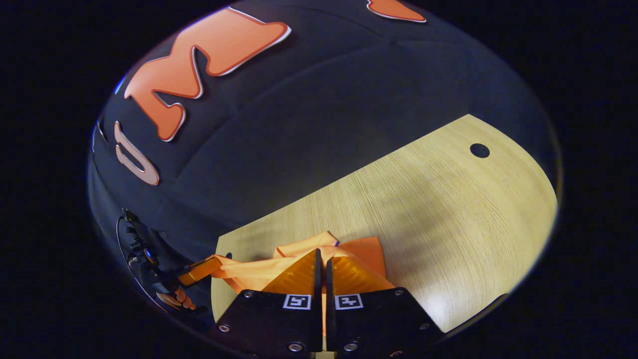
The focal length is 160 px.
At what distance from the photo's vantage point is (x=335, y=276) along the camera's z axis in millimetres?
95

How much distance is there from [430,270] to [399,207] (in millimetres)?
149

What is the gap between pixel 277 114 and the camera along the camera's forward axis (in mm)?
245

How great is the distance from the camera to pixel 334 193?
0.392 meters

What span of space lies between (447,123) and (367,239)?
390mm

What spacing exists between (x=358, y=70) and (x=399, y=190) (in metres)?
0.268

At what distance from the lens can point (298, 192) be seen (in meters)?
0.419

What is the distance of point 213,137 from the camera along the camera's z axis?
9.96 inches

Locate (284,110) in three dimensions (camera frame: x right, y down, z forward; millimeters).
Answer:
(-61, -142, 241)

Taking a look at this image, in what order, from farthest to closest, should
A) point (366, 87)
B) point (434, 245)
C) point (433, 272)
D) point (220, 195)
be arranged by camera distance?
point (220, 195) → point (366, 87) → point (434, 245) → point (433, 272)

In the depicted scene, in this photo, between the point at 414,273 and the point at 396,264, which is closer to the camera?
the point at 414,273

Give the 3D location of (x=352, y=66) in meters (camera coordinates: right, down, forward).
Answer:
(0.053, -0.214, 0.185)

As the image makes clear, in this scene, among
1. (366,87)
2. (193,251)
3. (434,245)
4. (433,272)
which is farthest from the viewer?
(193,251)

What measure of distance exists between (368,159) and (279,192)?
0.243 meters

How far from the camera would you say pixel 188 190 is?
14.11 inches

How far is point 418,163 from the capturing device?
308 mm

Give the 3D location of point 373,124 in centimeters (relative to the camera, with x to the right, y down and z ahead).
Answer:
(10.6, -13.3, 28.7)

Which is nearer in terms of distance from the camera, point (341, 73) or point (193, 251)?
point (341, 73)

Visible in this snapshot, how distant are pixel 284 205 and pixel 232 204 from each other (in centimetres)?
16.2

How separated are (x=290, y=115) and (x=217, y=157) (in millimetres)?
191

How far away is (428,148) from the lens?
31.5cm

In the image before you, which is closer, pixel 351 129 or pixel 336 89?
pixel 336 89

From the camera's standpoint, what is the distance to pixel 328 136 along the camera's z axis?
0.974 feet
